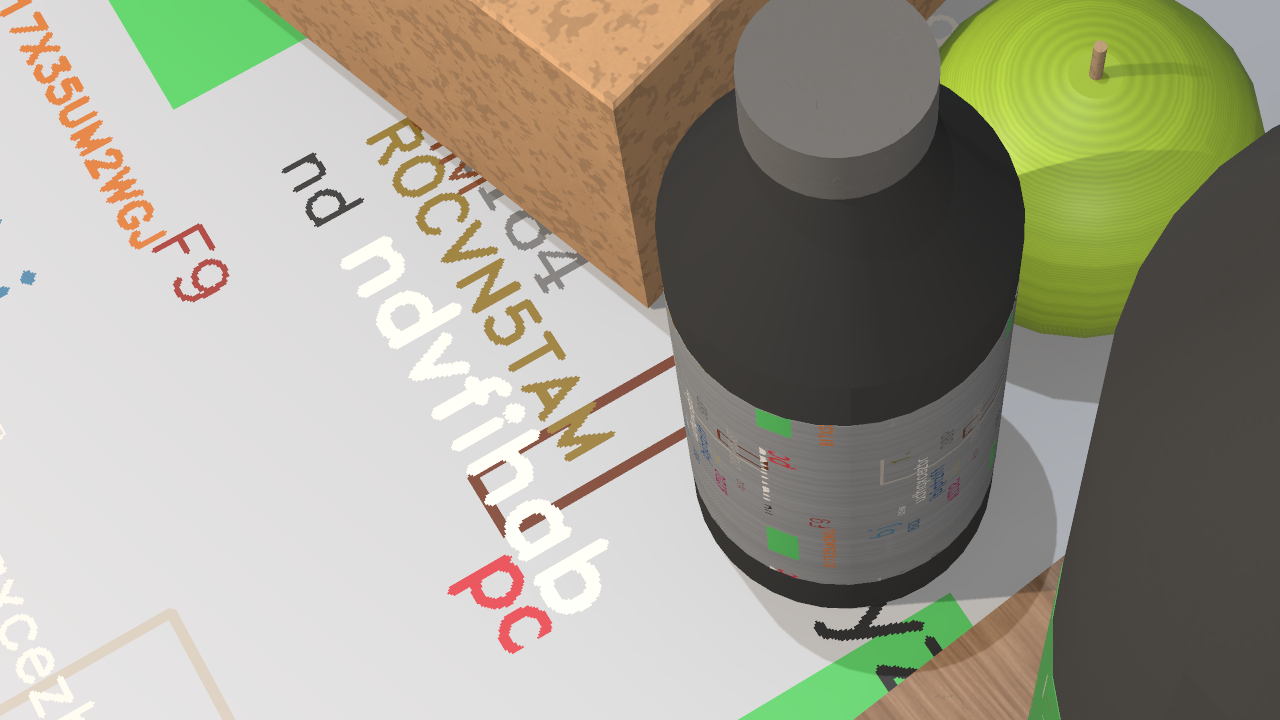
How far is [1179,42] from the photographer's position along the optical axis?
485 mm

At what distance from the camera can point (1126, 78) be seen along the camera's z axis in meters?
0.478

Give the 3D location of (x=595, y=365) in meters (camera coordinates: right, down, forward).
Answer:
(-0.009, 0.001, 0.535)

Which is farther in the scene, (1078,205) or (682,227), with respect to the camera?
(1078,205)

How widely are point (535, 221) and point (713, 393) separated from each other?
126 millimetres

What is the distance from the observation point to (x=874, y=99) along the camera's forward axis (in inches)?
14.66

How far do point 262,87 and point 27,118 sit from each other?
0.052 metres

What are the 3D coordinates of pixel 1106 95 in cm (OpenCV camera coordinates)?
(8.6, -4.9, 47.7)

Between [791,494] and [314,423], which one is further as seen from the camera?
[314,423]

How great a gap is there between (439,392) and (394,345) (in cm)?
1.5

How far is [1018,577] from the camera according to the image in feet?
1.672

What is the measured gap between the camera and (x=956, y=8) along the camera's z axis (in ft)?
1.845

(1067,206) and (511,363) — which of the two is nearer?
(1067,206)

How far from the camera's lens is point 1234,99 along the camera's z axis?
486 mm

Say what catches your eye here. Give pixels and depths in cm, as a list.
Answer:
- bottle (841,303): 39.7 cm

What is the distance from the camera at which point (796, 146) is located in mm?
370

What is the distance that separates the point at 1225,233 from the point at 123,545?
31.5 cm

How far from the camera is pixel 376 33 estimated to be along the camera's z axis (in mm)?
530
